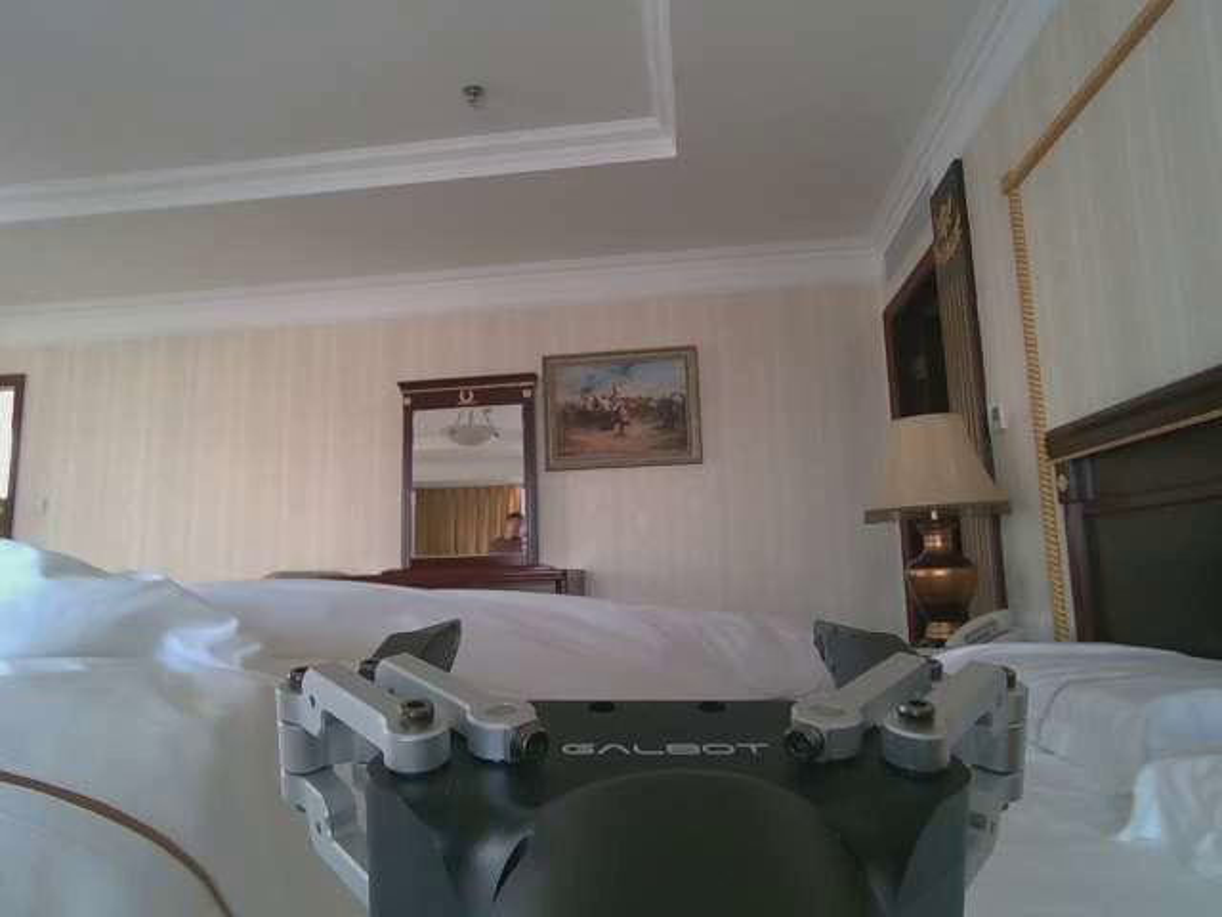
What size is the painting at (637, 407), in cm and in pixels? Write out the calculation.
True span ≈ 77.1 cm
Opposite edges: (546, 413), (698, 404)
Span in the image = sqrt((698 - 546)^2 + (413 - 404)^2) = 152 px
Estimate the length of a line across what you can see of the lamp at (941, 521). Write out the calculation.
True span ≈ 56.4 cm
Opposite edges: (892, 422), (975, 587)
Span in the image = sqrt((975 - 892)^2 + (587 - 422)^2) = 185 px
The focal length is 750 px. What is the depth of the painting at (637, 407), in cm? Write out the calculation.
Depth = focal length * true span / span in the image = 750 * 77.1 / 152 = 380.4 cm
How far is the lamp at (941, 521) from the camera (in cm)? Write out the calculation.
Depth = focal length * true span / span in the image = 750 * 56.4 / 185 = 228.6 cm
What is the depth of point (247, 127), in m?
2.834
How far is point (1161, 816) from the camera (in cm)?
74.1
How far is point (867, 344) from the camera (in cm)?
366.2
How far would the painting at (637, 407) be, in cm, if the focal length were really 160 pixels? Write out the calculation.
Depth = focal length * true span / span in the image = 160 * 77.1 / 152 = 81.2 cm
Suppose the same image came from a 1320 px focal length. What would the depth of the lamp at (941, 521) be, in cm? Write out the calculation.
Depth = focal length * true span / span in the image = 1320 * 56.4 / 185 = 402.4 cm
